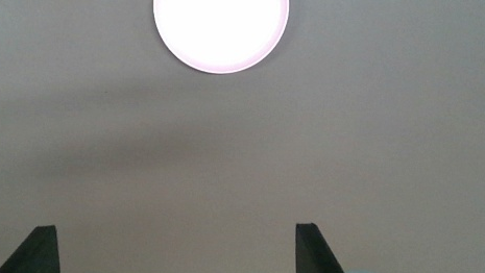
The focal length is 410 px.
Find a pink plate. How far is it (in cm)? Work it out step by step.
Location: (221, 5)
Edge pixels: (153, 5), (289, 5)
Apparent size = 289 - 153 = 136 px
True size ~ 19.8 cm
Distance from the camera = focal length * true size / apparent size = 410 * 19.8 / 136 = 59.7 cm
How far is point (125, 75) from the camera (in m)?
0.635
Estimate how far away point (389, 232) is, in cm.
67.4
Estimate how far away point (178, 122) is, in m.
0.647
